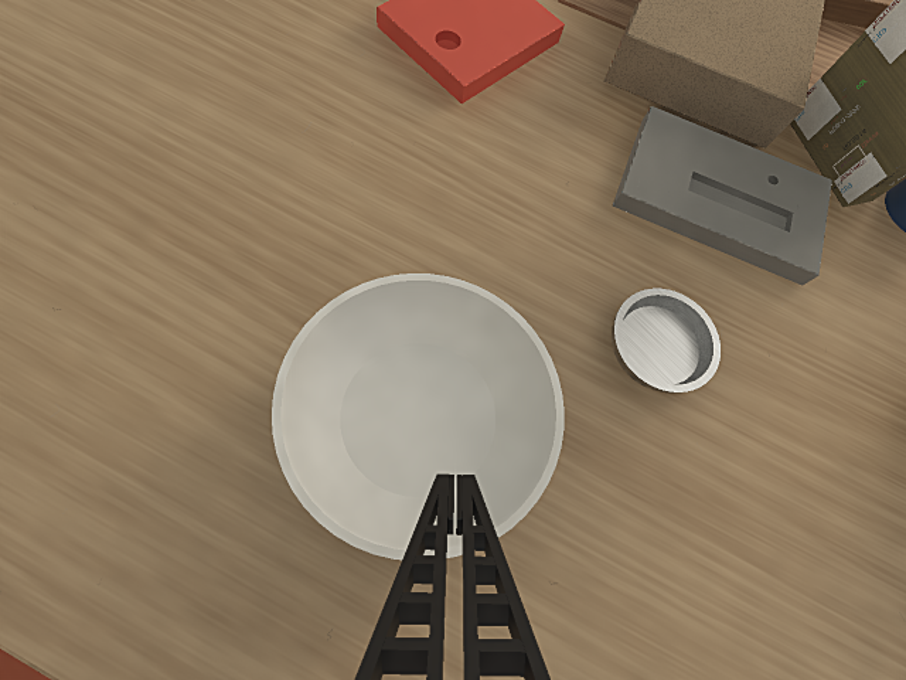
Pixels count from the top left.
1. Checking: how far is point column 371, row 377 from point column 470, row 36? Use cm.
about 22.3 cm
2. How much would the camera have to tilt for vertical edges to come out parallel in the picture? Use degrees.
about 68°
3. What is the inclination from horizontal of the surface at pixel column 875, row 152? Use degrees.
about 90°
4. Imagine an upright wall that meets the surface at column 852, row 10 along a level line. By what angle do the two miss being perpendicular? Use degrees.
about 90°
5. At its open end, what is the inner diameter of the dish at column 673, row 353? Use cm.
about 4.8 cm
